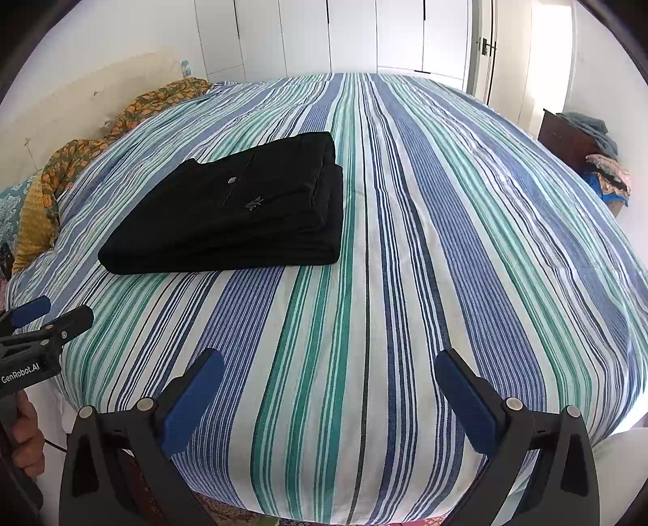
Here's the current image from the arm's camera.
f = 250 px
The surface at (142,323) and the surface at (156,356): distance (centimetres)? 4.9
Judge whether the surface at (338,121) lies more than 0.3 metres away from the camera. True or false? True
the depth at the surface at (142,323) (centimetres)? 18.6
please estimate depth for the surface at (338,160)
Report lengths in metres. 0.352
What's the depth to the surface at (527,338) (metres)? 0.142
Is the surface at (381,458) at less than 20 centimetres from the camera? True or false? True
